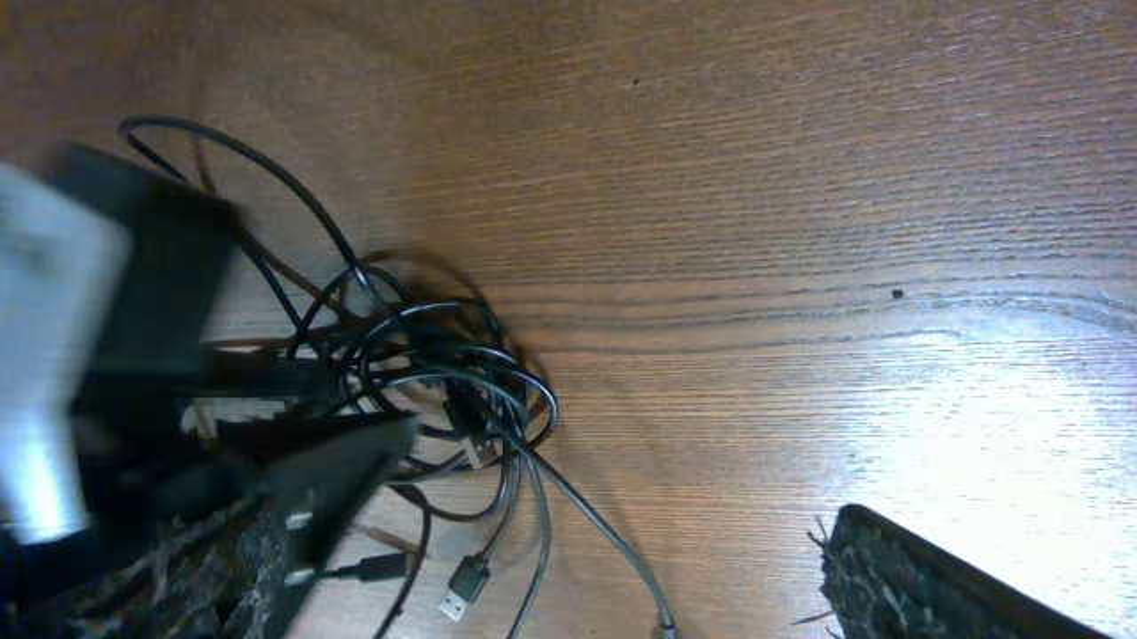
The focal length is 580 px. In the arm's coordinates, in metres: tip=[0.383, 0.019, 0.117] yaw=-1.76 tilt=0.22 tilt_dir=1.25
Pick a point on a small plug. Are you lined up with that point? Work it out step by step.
Small plug: pixel (471, 575)
Going straight down, the gripper lands at: (640, 284)
Offset right in the picture ≈ -0.072 m
Offset up in the picture ≈ -0.154 m
Picture right, in the arm's axes = (cos(yaw), sin(yaw)) = (cos(-1.76), sin(-1.76)) = (-0.188, -0.982)
Picture up, in the arm's axes = (-sin(yaw), cos(yaw)) = (0.982, -0.188)
Move = offset right × picture right + offset up × picture up = -0.072 × (-0.188, -0.982) + (-0.154) × (0.982, -0.188) = (-0.138, 0.100) m
New position = tip + move = (0.383, 0.019) + (-0.138, 0.100) = (0.245, 0.119) m
Distance to move = √((-0.138)² + 0.100²) = 0.170 m
Lined up (within 0.02 m)? 0.170 ≥ 0.02, so no
